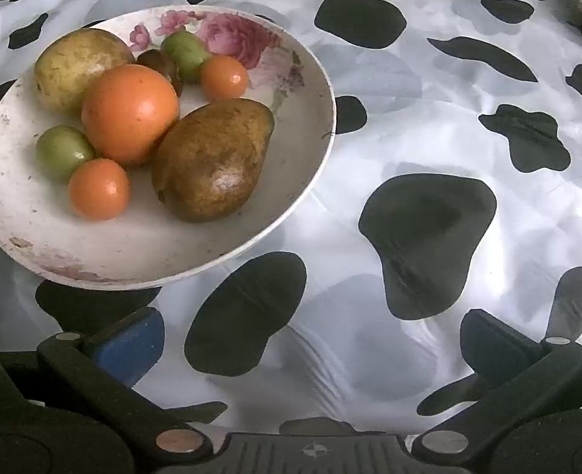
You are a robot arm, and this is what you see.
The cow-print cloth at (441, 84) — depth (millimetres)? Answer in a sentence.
The distance between the lens and the cow-print cloth at (441, 84) is 274 millimetres.
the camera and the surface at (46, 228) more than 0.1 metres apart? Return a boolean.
true
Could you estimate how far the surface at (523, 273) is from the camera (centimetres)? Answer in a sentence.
Measured from the camera, the surface at (523, 273) is 21.1 centimetres away.
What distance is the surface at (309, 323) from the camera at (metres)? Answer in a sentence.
The surface at (309, 323) sits 0.199 metres from the camera.
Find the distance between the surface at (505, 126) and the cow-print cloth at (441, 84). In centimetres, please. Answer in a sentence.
Taking depth into account, the surface at (505, 126) and the cow-print cloth at (441, 84) are 5.1 centimetres apart.
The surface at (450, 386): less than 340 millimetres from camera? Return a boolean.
true
